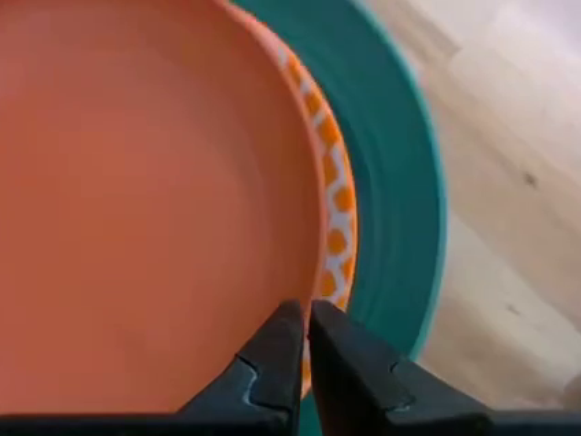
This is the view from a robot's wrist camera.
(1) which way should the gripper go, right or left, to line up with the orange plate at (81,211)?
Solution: left
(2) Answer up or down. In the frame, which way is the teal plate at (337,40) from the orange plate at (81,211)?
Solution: up
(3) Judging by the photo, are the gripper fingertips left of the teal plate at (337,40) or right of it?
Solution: left
